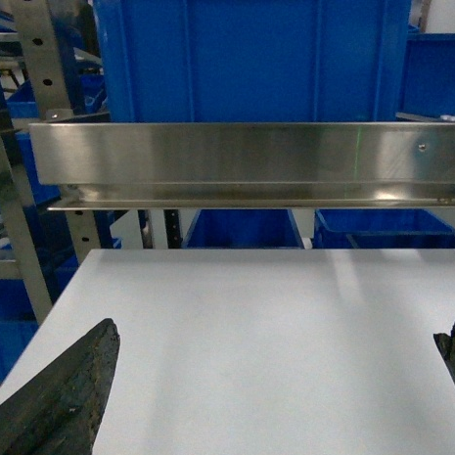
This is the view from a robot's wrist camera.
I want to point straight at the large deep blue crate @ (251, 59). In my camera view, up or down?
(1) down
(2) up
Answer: 2
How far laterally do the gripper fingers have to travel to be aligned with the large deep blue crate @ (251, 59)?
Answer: Left by 0.6 centimeters
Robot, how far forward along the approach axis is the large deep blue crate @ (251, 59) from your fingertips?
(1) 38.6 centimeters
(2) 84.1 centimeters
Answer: 1
